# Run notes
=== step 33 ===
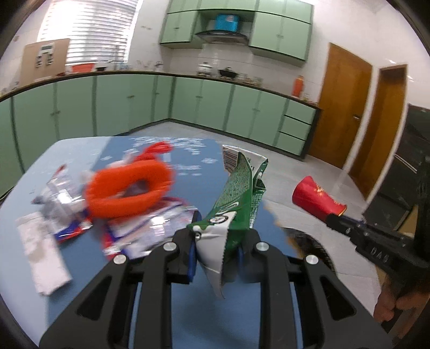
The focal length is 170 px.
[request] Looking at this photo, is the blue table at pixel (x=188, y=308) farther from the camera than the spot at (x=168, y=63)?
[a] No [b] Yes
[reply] [a] No
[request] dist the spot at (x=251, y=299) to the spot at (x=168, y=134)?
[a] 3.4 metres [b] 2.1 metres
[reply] [b] 2.1 metres
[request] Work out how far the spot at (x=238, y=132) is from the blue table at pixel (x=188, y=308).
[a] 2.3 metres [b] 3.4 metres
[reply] [a] 2.3 metres
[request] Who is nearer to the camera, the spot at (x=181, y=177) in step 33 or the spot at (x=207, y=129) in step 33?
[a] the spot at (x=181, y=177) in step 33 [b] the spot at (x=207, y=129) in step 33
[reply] [a] the spot at (x=181, y=177) in step 33
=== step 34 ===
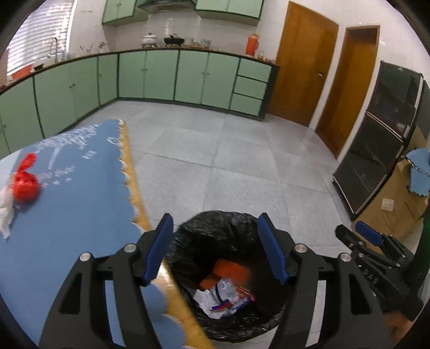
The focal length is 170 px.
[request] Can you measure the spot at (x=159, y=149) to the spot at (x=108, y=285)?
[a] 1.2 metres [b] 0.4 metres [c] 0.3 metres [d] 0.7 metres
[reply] [a] 1.2 metres
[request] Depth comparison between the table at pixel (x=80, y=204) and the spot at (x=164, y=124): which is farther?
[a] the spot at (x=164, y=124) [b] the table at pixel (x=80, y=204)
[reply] [a] the spot at (x=164, y=124)
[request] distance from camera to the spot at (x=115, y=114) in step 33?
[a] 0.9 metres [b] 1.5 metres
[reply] [b] 1.5 metres
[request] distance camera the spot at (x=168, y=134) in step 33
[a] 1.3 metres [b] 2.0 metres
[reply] [b] 2.0 metres
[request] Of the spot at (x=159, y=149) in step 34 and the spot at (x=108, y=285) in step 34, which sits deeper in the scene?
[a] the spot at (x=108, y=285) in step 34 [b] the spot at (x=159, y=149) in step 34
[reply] [b] the spot at (x=159, y=149) in step 34
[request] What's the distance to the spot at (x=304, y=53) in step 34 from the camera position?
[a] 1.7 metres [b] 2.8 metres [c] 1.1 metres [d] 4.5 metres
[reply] [a] 1.7 metres
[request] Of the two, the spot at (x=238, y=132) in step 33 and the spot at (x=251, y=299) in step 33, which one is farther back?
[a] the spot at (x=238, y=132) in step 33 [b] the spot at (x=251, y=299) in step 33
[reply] [a] the spot at (x=238, y=132) in step 33
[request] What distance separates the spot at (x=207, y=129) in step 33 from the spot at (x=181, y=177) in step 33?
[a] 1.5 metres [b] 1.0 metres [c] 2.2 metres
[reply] [c] 2.2 metres
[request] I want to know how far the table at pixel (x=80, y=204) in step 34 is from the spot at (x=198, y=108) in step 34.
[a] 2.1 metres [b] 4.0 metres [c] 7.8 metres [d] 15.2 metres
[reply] [a] 2.1 metres
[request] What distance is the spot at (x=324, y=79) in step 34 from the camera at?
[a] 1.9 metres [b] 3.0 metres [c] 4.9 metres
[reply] [a] 1.9 metres
